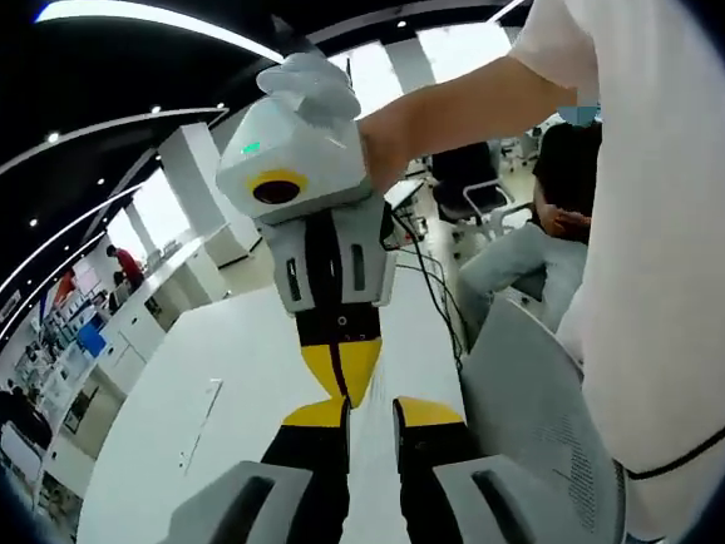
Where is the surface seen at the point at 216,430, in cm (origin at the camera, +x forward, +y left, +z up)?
(45.0, 33.1, -35.5)

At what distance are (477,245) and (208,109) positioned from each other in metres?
4.47

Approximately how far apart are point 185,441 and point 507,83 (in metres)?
0.86

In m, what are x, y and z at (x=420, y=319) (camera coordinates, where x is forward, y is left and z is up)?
(0.548, -0.124, -0.100)

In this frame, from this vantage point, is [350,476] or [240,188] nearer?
[240,188]

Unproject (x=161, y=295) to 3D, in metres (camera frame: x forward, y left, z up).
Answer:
(2.784, 2.695, -0.302)

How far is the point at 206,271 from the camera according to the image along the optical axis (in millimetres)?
2892

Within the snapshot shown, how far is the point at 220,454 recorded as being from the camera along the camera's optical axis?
0.39m

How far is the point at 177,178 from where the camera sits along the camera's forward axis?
3.54m

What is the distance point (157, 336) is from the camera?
194.5cm

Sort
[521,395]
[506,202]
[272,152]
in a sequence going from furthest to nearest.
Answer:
1. [506,202]
2. [521,395]
3. [272,152]

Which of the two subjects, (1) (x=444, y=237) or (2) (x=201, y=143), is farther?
(2) (x=201, y=143)

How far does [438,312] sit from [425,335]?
2.54 inches

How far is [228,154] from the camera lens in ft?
0.33

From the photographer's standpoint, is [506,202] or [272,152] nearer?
[272,152]

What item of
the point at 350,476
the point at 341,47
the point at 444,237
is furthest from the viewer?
the point at 341,47

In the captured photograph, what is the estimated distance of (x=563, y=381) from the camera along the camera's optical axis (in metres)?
0.19

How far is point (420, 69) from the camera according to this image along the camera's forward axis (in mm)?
3374

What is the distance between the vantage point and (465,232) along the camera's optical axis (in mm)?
2128

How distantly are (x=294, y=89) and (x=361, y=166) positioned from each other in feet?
0.17

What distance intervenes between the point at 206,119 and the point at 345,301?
17.817 feet

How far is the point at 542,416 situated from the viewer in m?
0.21

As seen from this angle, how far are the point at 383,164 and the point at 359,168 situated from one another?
0.07 metres
